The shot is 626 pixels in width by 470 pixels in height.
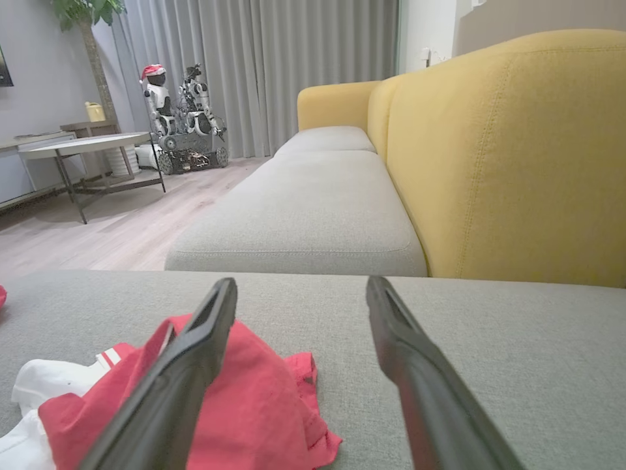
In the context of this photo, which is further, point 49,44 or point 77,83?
point 77,83

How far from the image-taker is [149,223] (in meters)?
1.871

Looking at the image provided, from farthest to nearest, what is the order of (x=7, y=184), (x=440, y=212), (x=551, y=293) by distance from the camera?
(x=7, y=184) > (x=440, y=212) > (x=551, y=293)

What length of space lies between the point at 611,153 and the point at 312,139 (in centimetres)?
177.5

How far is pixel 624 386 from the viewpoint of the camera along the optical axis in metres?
0.260

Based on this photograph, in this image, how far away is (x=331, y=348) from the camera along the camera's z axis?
1.015 ft

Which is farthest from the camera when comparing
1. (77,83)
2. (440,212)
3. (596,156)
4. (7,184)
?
(77,83)

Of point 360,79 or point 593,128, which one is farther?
point 360,79

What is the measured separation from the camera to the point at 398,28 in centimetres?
325.3

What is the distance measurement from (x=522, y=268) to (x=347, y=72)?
11.265 feet

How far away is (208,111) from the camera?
332.5 centimetres

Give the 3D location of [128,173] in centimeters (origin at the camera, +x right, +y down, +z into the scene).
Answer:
(-182.4, -61.0, 313.0)

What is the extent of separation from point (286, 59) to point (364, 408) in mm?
3812

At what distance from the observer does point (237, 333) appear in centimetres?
19.7

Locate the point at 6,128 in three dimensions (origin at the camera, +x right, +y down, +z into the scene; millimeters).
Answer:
(-2292, -802, 2282)

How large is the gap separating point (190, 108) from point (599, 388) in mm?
3709

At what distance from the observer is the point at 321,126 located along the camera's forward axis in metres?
2.899

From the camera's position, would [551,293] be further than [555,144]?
No

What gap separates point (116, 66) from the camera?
11.724 ft

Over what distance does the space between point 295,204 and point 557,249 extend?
1.720 feet

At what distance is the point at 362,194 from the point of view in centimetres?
87.9

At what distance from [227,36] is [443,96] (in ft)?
11.521

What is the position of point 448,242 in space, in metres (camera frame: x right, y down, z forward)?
(0.245, 0.015, 0.595)
